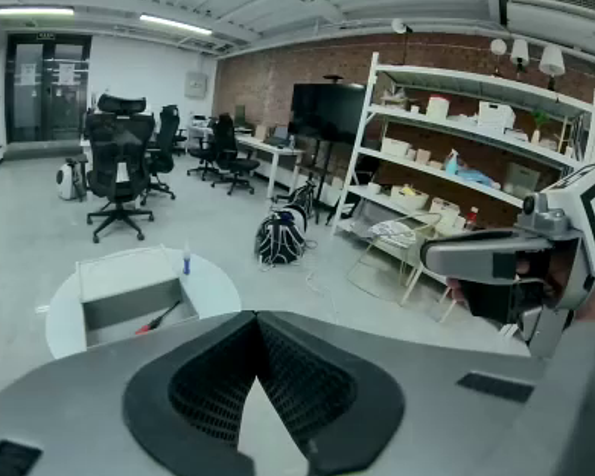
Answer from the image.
Find the distance between the screwdriver at x=155, y=317 and the small bottle at x=186, y=265. Give it in m. Tell me briefly.
=> I'd say 0.17m.
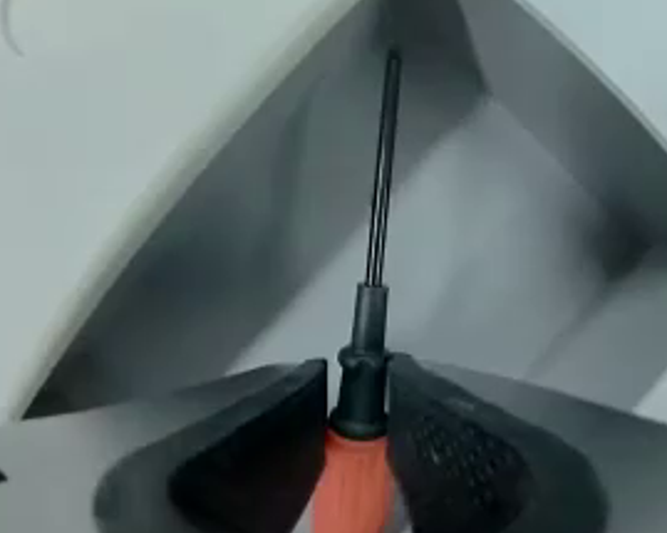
Find the distance between point x=254, y=92 and the screwdriver at x=368, y=368. Give it in m. Tell me briefly.
=> I'd say 0.08m.
